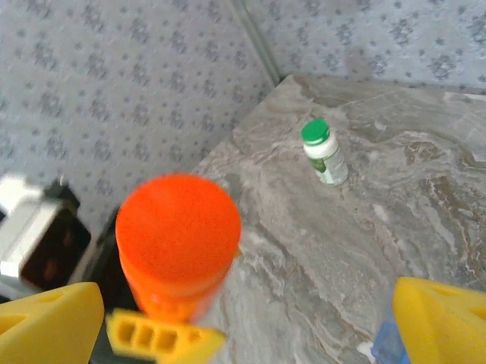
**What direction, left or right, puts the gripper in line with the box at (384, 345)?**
Right

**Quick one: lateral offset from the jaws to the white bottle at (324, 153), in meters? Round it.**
Right 0.12m

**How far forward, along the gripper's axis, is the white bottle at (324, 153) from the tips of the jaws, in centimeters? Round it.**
34cm

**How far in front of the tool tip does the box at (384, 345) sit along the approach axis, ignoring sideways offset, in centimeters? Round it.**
13cm

